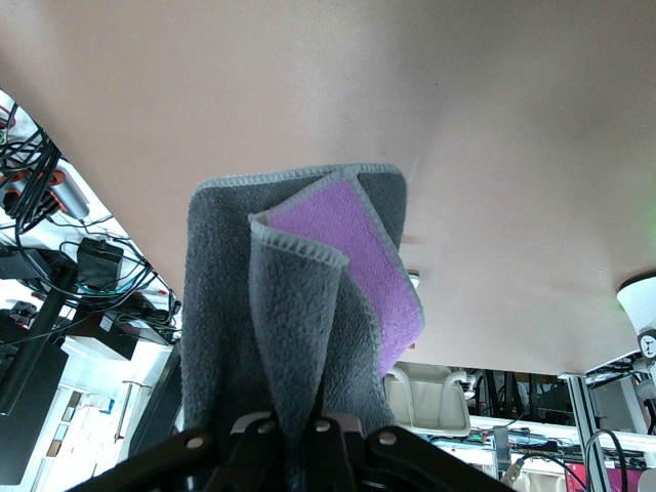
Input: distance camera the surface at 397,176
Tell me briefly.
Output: I'd estimate 17.6 centimetres.
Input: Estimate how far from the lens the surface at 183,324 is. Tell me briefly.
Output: Depth: 14.5 centimetres.
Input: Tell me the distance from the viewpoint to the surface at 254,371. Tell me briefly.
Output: 14.6 centimetres or so.
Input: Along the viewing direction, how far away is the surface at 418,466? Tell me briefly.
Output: Its depth is about 9.7 centimetres.
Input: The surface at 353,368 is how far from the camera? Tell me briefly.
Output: 15.5 centimetres or so.
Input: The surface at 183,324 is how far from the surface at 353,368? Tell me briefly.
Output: approx 6.6 centimetres
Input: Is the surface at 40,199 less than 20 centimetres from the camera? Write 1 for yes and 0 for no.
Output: 0
